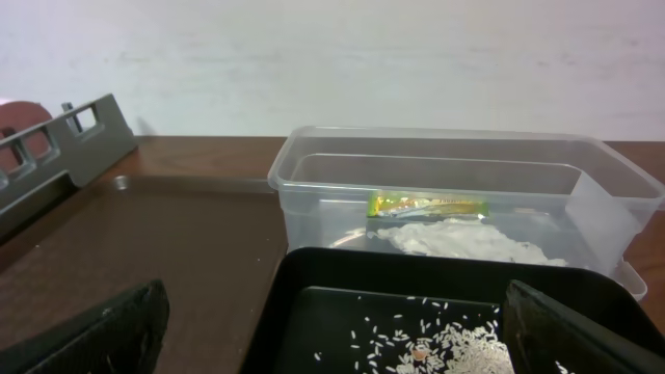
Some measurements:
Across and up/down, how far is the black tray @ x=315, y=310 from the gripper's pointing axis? Move 13 millimetres to the left and 147 millimetres down.
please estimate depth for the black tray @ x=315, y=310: Somewhere near 289 millimetres.
